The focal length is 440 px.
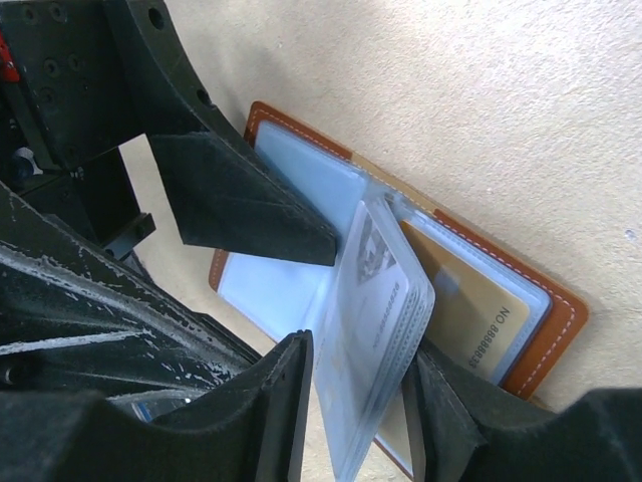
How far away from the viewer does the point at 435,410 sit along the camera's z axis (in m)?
0.085

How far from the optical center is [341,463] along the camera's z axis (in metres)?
0.142

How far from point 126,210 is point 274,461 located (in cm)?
14.5

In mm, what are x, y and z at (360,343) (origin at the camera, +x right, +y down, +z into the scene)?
(13, 33, 138)

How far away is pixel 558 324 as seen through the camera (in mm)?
127

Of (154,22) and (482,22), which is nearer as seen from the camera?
(482,22)

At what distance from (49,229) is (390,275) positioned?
0.290ft

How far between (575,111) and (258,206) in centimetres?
11.6

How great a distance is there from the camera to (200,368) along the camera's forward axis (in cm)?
12.4

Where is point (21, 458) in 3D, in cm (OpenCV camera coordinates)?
(-2.1, 1.6, 3.3)

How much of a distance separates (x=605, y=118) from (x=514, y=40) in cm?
3.6

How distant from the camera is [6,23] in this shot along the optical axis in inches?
5.32

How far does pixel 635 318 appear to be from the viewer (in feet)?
0.385

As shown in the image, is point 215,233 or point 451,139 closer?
point 451,139

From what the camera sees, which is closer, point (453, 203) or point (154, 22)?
point (453, 203)

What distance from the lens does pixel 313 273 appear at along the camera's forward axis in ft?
0.611

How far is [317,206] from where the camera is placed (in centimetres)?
18.0
